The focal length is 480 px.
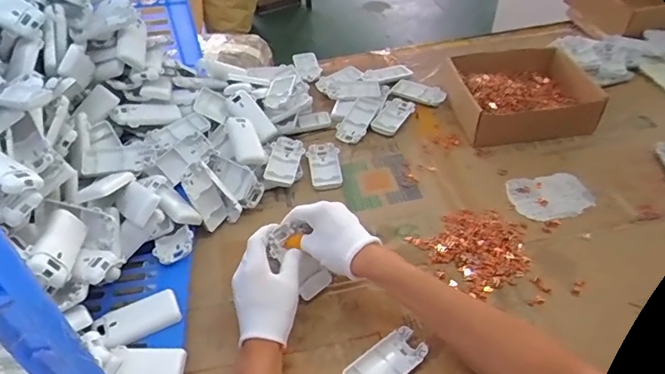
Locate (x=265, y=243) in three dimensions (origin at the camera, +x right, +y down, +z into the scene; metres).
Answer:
(-0.079, 0.066, 0.568)

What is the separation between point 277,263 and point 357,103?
345 millimetres

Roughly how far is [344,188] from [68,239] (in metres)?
0.358

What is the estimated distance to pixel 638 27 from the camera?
3.110 feet

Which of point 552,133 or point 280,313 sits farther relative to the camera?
point 552,133

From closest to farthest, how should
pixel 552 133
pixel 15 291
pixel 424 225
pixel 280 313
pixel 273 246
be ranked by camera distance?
pixel 15 291 < pixel 280 313 < pixel 273 246 < pixel 424 225 < pixel 552 133

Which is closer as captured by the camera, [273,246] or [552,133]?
[273,246]

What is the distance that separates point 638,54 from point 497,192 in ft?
1.435

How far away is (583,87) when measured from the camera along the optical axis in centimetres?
84.5

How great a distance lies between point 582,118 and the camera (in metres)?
0.742

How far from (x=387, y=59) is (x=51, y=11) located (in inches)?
22.27

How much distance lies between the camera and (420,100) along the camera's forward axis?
827 millimetres

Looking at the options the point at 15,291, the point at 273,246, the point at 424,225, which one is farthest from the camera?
the point at 424,225

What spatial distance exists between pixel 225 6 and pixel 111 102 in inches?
57.86

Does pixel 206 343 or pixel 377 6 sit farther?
pixel 377 6

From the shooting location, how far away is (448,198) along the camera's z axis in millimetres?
686

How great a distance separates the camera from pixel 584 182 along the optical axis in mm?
699

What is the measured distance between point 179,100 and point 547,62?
61.6cm

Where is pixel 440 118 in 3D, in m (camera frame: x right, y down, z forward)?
(0.178, -0.112, 0.794)

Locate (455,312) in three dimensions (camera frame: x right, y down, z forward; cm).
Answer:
(12.6, 12.8, 49.1)

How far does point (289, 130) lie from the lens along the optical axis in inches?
30.98

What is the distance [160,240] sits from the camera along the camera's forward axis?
0.607 meters

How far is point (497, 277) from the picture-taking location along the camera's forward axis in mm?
600
